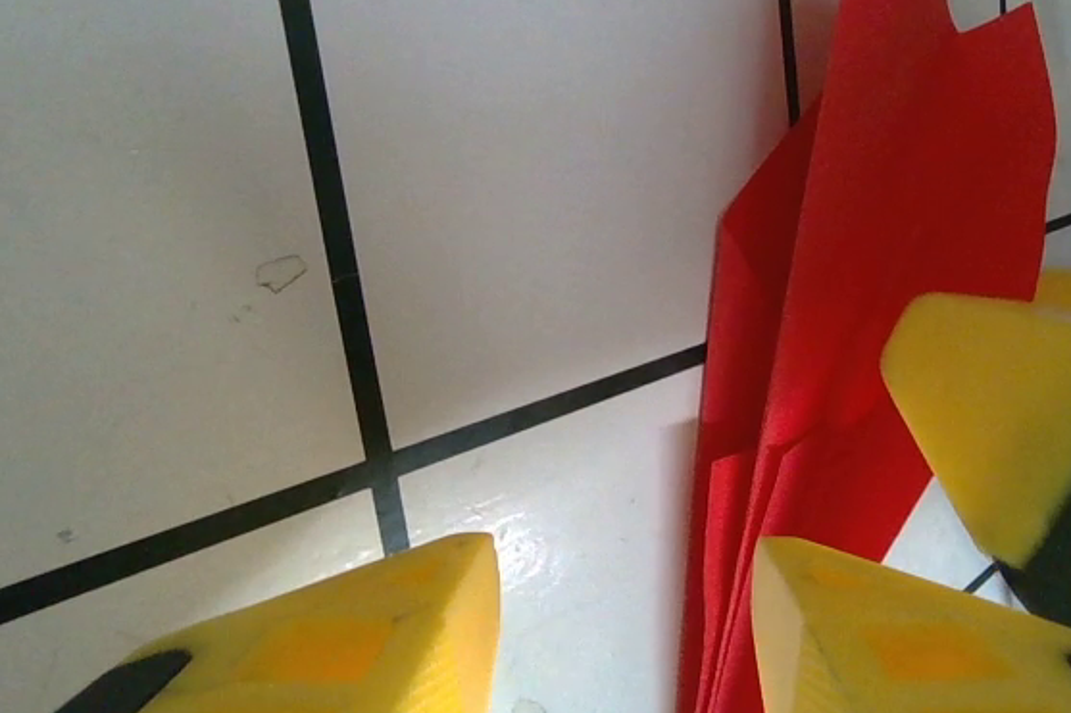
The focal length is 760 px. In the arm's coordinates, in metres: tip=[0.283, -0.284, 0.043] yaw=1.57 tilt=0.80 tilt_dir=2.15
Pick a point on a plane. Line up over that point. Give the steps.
Plane: at (904, 235)
Going straight down, the gripper lands at: (483, 506)
Offset right in the picture ≈ 0.104 m
Offset up in the picture ≈ 0.044 m
Picture right, in the arm's axes = (cos(yaw), sin(yaw)) = (cos(1.57), sin(1.57)) = (0.001, 1.000)
Picture up, in the arm's axes = (-sin(yaw), cos(yaw)) = (-1.000, 0.001)
Move = offset right × picture right + offset up × picture up = 0.104 × (0.001, 1.000) + 0.044 × (-1.000, 0.001) = (-0.044, 0.104) m
Goal = tip + move = (0.283, -0.284) + (-0.044, 0.104) = (0.239, -0.180) m
Distance to move = √((-0.044)² + 0.104²) = 0.113 m
Lined up to begin with (within 0.02 m)? 0.113 ≥ 0.02, so no
